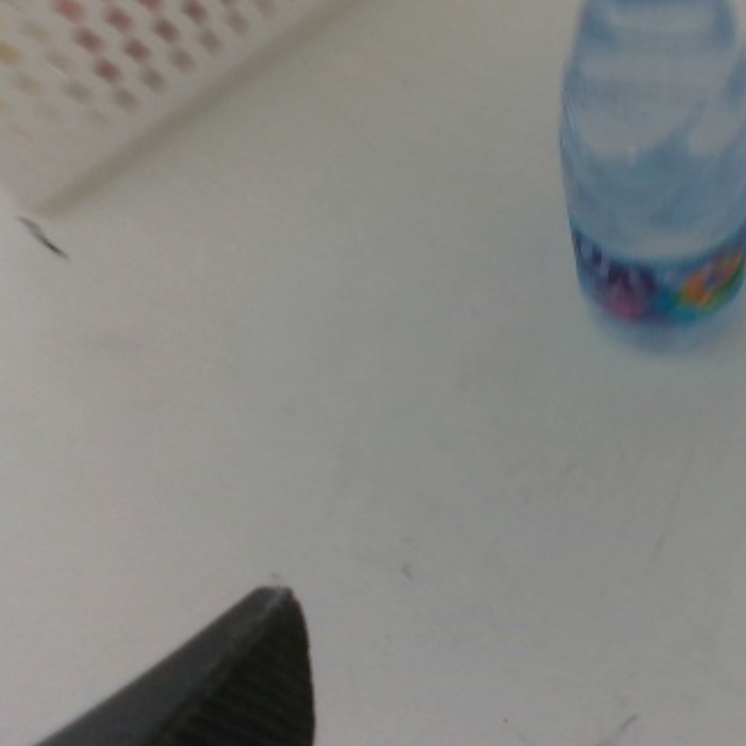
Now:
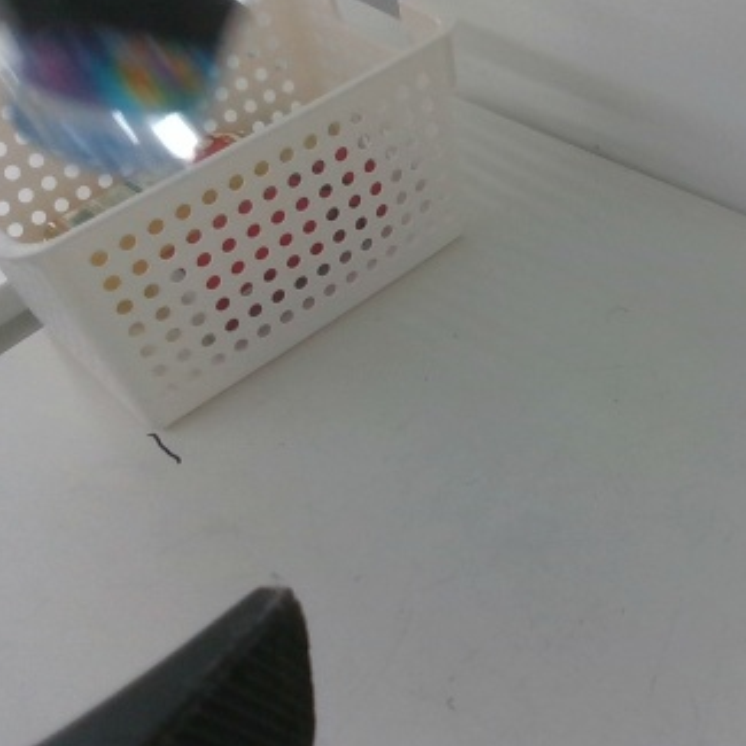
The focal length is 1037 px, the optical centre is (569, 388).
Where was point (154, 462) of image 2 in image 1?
[30, 255]
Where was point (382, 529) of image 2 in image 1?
[318, 334]
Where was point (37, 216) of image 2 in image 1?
out of view
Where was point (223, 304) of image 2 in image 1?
[91, 39]
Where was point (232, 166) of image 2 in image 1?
out of view
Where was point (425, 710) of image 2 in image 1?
[378, 562]
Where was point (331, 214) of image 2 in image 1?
out of view
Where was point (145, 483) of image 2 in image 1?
[19, 279]
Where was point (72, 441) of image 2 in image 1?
out of view
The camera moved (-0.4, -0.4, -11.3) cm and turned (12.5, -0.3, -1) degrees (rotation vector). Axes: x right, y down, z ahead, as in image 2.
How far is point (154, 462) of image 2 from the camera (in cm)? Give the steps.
In image 1: (30, 255)
Lens distortion: small
Corrected for the turn = (30, 255) rotated by (-12.5, 0.3, 1) degrees = (40, 473)
Shift in x = 40 - 154 = -114 px
Pixels from centre = 40 - 569 = -529 px
Depth = (focal length * move right - pixels from centre * move ahead) / shift = (1037 * (-0.4) - (-529) * (-11.3)) / (-114) = (-414.8 - 5977.7) / (-114) = -6392.5 / (-114) = 56.1 cm
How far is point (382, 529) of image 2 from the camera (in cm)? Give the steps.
In image 1: (318, 334)
Lens distortion: small
Corrected for the turn = (318, 334) rotated by (-12.5, 0.3, 1) degrees = (320, 557)
Shift in x = 320 - 382 = -62 px
Pixels from centre = 320 - 569 = -249 px
Depth = (focal length * move right - pixels from centre * move ahead) / shift = (1037 * (-0.4) - (-249) * (-11.3)) / (-62) = (-414.8 - 2813.7) / (-62) = -3228.5 / (-62) = 52.1 cm
